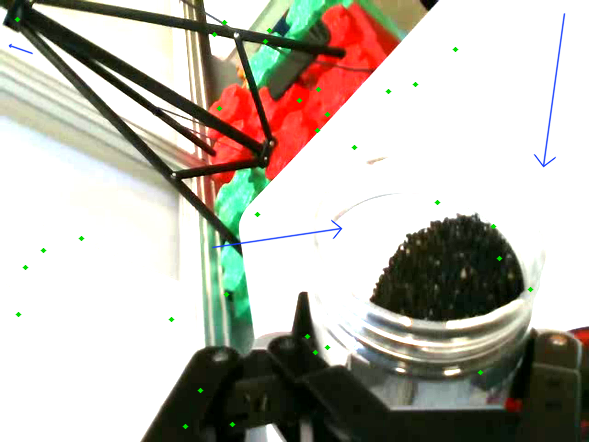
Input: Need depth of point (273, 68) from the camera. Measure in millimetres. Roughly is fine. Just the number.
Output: 1121
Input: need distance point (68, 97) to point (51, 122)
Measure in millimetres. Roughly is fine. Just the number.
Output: 56
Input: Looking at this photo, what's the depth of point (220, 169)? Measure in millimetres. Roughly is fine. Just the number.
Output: 899
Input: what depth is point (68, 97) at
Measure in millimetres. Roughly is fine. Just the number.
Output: 1005
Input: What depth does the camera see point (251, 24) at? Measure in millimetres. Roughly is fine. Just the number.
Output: 1234
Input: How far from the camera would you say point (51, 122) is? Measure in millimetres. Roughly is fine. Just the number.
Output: 1009
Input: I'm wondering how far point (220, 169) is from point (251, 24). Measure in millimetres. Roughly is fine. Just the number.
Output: 486
